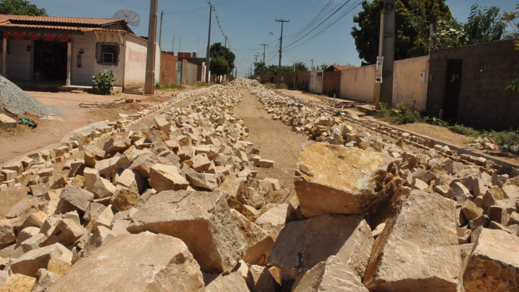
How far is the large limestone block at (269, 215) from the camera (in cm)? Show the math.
Edges: (255, 222), (287, 209)
Actual size ≈ 30.3 cm
Apparent size = √((287 − 255)² + (222 − 209)²) = 35 px
Focal length ≈ 410 px
Depth = focal length × actual size ÷ apparent size = 410 × 30.3 ÷ 35 = 354.9 cm
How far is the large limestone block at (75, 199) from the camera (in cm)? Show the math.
Edges: (64, 188), (89, 203)
Actual size ≈ 29.8 cm
Apparent size = √((89 − 64)² + (203 − 188)²) = 29 px
Depth = focal length × actual size ÷ apparent size = 410 × 29.8 ÷ 29 = 421.3 cm
